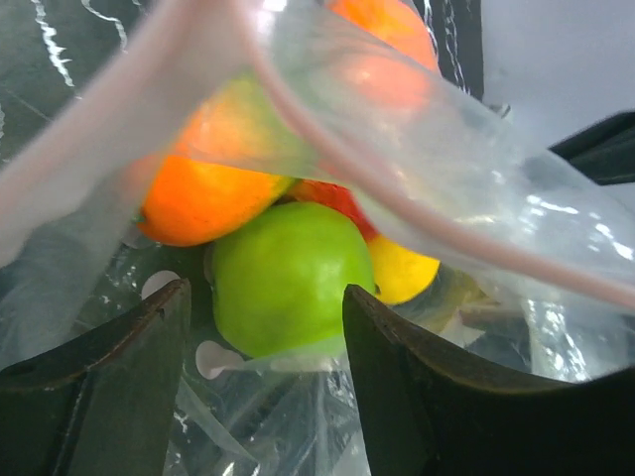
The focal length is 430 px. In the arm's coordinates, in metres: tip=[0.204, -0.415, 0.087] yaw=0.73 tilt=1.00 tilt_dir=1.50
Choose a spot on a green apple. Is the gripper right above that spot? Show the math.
Green apple: at (292, 258)
Going straight down, the gripper lands at: (149, 254)
Error right in the image: about 0.027 m
Error up in the image: about 0.004 m
Image right, in the arm's axes = (cos(yaw), sin(yaw)) = (cos(0.73), sin(0.73)) = (0.745, 0.667)
Image up, in the arm's axes = (-sin(yaw), cos(yaw)) = (-0.667, 0.745)
Move = error right * image right + error up * image up = 0.027 * (0.745, 0.667) + 0.004 * (-0.667, 0.745) = (0.017, 0.021) m
Target = tip + move = (0.204, -0.415) + (0.017, 0.021) = (0.221, -0.394) m
Length of the move = sqrt(0.017^2 + 0.021^2) = 0.027 m
Lined up (within 0.02 m)? 0.027 >= 0.02, so no
